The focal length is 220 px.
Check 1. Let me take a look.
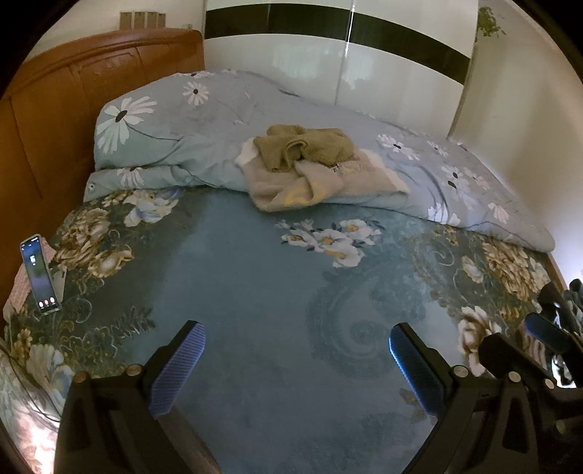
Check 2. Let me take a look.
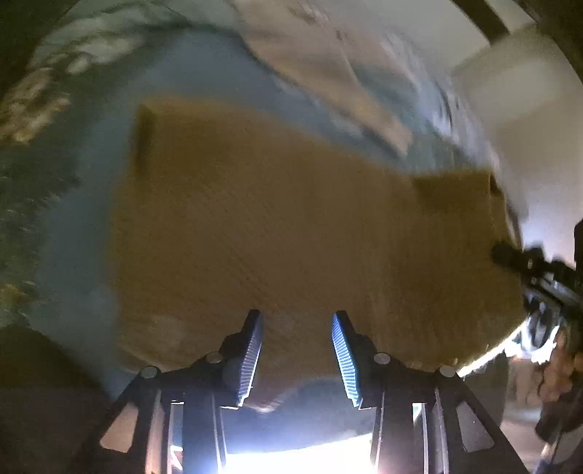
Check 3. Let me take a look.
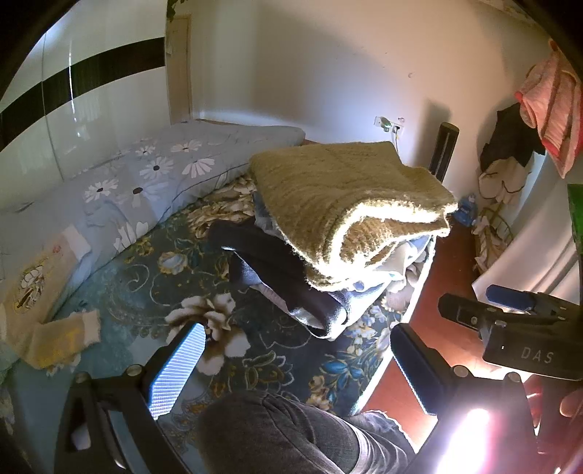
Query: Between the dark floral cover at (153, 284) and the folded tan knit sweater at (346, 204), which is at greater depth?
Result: The dark floral cover
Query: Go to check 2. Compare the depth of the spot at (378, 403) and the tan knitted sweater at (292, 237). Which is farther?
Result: The tan knitted sweater at (292, 237)
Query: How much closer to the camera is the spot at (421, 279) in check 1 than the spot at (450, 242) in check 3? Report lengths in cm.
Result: 73.3 cm
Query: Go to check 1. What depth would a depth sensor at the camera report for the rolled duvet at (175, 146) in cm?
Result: 47.6 cm
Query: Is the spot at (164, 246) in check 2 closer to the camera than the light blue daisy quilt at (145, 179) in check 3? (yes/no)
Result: Yes
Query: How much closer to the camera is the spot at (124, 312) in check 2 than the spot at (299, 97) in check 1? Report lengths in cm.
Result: 99.3 cm
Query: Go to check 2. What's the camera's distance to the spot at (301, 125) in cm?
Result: 28.4 cm
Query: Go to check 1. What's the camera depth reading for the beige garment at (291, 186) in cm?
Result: 46.7 cm
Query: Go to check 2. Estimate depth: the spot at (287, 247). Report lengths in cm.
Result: 23.8 cm
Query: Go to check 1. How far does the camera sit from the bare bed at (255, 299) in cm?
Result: 34.7 cm
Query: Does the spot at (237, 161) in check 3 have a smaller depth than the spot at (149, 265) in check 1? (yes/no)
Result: No
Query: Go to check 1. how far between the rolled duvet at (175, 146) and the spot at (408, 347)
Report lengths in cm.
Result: 62.3 cm
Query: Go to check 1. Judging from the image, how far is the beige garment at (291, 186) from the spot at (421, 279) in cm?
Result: 33.2 cm
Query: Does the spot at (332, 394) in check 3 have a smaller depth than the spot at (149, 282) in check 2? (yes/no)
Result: No
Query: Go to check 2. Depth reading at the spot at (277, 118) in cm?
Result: 27.2 cm
